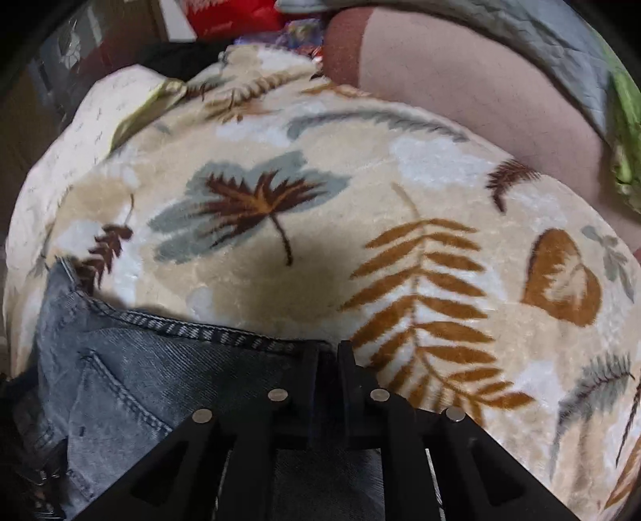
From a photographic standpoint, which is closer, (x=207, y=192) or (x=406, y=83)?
(x=207, y=192)

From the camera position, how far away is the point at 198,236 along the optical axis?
0.162m

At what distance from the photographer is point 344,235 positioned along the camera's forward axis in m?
0.163

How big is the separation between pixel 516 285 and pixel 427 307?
0.085 m

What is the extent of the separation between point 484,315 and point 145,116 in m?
0.517

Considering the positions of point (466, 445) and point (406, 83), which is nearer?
point (466, 445)

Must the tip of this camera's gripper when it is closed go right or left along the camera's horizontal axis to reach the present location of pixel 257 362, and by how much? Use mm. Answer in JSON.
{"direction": "left", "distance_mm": 33}

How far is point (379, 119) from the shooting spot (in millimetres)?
236

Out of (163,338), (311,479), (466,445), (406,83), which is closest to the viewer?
(466,445)

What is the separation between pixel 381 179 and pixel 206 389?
19.2cm

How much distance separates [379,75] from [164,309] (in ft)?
1.371

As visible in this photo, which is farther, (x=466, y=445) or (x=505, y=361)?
(x=505, y=361)

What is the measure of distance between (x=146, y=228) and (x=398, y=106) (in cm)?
33.9

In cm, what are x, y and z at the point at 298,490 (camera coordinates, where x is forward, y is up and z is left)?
(8.5, -9.9, 1.2)

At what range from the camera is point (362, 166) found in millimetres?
195

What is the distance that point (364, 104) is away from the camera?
257mm

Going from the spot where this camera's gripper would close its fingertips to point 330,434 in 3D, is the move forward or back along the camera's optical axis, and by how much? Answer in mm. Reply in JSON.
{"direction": "back", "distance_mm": 33}

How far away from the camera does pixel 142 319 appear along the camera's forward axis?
11.9 centimetres

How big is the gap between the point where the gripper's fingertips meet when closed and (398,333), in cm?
4.3

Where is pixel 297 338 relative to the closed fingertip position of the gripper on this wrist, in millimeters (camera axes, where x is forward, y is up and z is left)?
(3, 5, 15)

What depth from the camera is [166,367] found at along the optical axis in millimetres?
104

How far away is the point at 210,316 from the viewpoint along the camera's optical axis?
0.135 meters

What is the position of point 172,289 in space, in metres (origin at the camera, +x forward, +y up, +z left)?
(0.143, -0.005, 0.101)

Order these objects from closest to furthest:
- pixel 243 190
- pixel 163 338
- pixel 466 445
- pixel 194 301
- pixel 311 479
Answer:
pixel 466 445, pixel 311 479, pixel 163 338, pixel 194 301, pixel 243 190

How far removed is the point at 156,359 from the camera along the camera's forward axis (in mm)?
105

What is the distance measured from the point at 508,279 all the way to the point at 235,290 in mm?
193

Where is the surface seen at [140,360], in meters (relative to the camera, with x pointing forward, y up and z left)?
(0.103, -0.043, 0.101)
